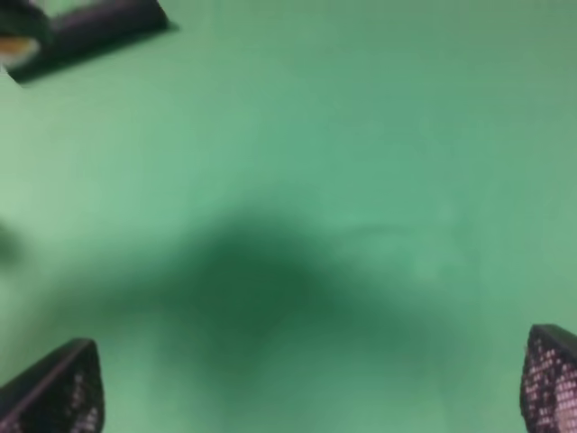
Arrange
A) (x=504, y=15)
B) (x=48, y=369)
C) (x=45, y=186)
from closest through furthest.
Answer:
(x=48, y=369) < (x=45, y=186) < (x=504, y=15)

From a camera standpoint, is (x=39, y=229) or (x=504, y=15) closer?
(x=39, y=229)

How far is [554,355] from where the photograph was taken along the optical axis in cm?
10.1

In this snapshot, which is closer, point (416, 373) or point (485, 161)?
point (416, 373)

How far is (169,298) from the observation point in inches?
16.54

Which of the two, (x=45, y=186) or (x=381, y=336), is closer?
(x=381, y=336)

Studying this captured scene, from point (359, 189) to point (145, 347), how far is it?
0.688 ft

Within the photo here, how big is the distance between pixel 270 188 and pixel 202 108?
13.0 cm

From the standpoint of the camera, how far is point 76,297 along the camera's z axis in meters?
0.430

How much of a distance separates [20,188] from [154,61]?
0.647 ft

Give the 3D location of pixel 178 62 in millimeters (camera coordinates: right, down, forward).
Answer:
(-120, -167, 595)

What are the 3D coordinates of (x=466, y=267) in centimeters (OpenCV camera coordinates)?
(12.9, 3.7, 40.5)

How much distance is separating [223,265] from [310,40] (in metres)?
0.290

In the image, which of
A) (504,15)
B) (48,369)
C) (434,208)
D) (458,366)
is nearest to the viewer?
(48,369)

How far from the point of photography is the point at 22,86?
59.6 cm

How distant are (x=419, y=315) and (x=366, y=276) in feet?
0.158

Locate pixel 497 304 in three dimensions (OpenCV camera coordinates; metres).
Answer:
(0.144, 0.061, 0.385)

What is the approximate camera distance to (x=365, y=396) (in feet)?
1.177

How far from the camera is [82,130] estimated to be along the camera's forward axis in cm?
54.5

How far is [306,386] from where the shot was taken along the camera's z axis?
367mm

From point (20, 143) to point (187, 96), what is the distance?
0.169 m

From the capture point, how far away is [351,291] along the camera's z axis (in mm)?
405

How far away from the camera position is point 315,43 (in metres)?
0.588
